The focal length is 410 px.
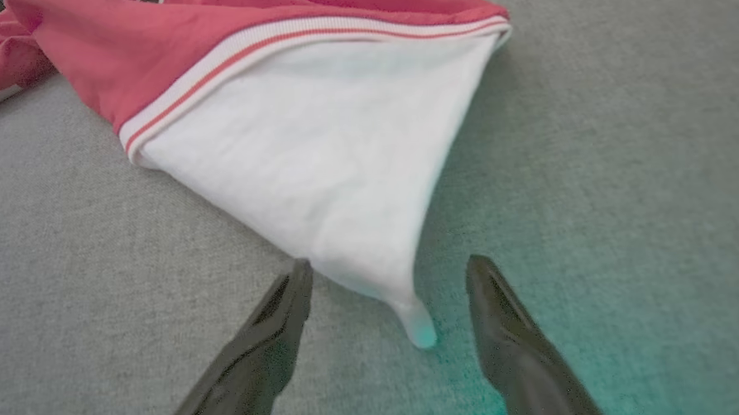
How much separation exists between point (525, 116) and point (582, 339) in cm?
8.0

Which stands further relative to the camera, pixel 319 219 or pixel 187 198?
pixel 187 198

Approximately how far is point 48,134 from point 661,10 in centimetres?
29.6

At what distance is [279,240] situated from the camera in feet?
0.415

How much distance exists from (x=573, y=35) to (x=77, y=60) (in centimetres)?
22.7

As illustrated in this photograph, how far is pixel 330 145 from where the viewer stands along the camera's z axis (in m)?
0.129

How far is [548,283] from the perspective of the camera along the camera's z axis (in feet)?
0.371

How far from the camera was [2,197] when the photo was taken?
0.196 meters

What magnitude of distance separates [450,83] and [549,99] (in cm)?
4.2

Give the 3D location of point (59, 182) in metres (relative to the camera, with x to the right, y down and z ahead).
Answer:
(-0.143, -0.012, 0.190)

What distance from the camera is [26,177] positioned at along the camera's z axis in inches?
7.88

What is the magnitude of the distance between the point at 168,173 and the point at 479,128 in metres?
0.118

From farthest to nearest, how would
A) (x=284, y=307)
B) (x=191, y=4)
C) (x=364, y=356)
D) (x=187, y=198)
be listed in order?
(x=191, y=4), (x=187, y=198), (x=364, y=356), (x=284, y=307)

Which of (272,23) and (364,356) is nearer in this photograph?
(364,356)

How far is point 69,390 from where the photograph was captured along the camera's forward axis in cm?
13.3

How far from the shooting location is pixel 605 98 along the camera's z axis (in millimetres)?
143

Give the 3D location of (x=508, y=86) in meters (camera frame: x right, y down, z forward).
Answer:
(0.053, -0.046, 0.158)

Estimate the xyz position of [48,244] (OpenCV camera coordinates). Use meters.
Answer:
(-0.133, 0.015, 0.169)

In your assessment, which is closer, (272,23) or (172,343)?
(172,343)

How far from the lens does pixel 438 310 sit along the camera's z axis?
0.385 ft

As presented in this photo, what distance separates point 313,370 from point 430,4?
0.142 metres

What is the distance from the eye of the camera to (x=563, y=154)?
0.440ft

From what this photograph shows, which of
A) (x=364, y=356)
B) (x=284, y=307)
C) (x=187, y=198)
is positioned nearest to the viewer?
(x=284, y=307)
